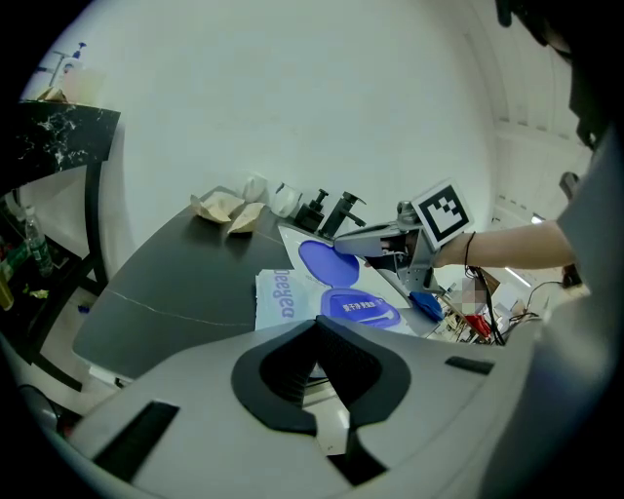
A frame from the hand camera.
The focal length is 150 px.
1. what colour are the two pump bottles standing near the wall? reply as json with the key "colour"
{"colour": "black"}
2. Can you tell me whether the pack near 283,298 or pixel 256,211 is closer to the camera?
pack near 283,298
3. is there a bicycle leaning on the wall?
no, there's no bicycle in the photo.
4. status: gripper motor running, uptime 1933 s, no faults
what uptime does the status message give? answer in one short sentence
the uptime is 1933 s.
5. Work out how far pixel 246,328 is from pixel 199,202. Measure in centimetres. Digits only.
17.2
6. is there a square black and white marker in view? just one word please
yes
